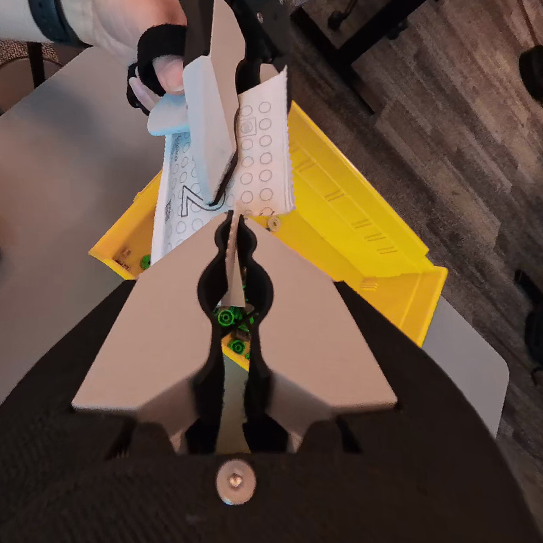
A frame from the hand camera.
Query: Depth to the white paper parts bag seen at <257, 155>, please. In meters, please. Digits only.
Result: 0.152
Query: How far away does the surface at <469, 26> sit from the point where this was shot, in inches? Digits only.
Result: 83.0
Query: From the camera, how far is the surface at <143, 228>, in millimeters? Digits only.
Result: 317
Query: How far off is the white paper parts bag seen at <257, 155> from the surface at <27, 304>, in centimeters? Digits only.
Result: 24.1
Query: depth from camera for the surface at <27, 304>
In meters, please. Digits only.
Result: 0.267
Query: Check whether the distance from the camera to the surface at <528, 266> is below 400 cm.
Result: yes
